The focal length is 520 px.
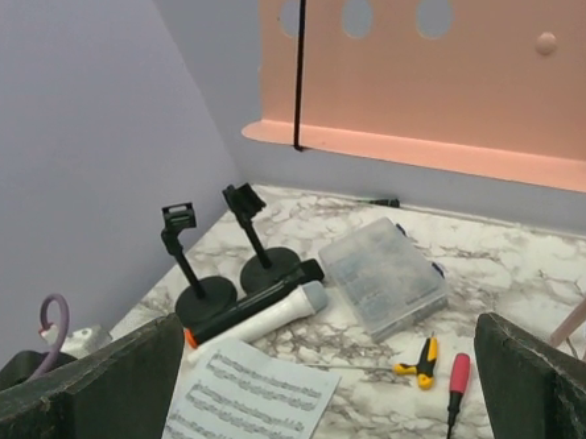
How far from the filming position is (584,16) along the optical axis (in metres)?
0.20

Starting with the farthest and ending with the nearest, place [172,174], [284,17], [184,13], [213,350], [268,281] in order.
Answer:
1. [172,174]
2. [184,13]
3. [268,281]
4. [213,350]
5. [284,17]

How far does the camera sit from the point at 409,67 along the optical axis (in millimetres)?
253

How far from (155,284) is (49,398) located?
995 mm

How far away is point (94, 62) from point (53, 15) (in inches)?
3.46

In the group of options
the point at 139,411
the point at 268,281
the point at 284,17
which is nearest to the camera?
the point at 139,411

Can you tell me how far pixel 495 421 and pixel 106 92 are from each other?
36.47 inches

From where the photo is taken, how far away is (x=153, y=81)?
998 millimetres

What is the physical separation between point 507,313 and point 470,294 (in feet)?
0.21

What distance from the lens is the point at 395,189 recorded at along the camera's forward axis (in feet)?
3.11

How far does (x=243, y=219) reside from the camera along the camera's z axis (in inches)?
32.21

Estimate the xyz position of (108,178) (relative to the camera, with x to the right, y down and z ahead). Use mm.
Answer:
(-321, -70, 952)

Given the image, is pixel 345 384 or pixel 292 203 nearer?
pixel 345 384

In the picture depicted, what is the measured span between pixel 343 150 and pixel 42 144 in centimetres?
73.4

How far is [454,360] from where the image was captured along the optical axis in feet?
2.11

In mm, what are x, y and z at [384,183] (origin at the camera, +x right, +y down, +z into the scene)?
(171, -66, 954)

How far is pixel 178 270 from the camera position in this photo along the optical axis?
1.01 meters

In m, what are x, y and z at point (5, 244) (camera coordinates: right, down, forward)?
(-0.437, 0.040, 0.832)

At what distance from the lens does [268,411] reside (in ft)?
2.31

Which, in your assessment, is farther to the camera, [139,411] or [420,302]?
[420,302]

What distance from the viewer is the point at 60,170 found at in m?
0.88

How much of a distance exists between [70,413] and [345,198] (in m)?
0.94

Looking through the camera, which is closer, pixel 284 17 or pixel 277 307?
pixel 284 17
